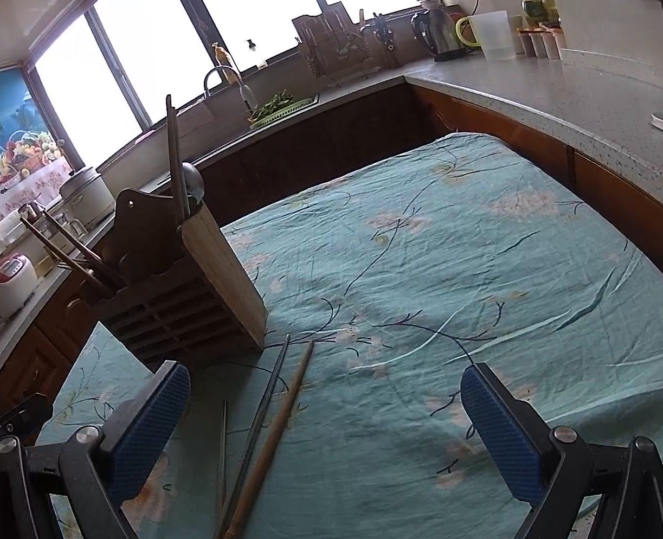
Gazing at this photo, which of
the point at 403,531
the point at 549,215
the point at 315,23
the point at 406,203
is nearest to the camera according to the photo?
the point at 403,531

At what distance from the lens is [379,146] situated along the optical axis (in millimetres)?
1229

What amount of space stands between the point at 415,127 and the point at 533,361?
117.4 cm

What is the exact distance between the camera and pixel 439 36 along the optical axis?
1.033 meters

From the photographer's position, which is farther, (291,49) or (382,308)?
(291,49)

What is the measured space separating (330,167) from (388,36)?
2.401 ft

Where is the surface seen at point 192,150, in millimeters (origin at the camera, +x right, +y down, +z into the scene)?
(-793, -683, 1712)

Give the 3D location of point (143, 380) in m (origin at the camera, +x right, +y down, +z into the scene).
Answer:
(-0.222, 0.132, 0.336)

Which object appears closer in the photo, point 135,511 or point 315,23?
point 135,511

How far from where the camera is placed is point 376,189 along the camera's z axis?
47.5 centimetres

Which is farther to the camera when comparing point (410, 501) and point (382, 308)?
point (382, 308)

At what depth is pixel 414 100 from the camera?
1099 mm

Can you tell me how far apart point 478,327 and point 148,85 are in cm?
225.9

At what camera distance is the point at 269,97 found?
1558 millimetres

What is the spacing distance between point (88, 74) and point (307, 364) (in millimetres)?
2464

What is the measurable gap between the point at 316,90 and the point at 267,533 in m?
1.722

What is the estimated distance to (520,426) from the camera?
70 mm

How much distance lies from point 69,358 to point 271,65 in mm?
1631

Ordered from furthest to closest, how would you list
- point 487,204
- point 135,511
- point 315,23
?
point 315,23 > point 487,204 > point 135,511

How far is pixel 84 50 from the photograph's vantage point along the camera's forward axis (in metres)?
1.401

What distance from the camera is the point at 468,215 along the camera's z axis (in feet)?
1.109

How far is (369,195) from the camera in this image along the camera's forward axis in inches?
18.43

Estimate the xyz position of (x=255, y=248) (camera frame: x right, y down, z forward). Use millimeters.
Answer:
(-112, -31, 482)
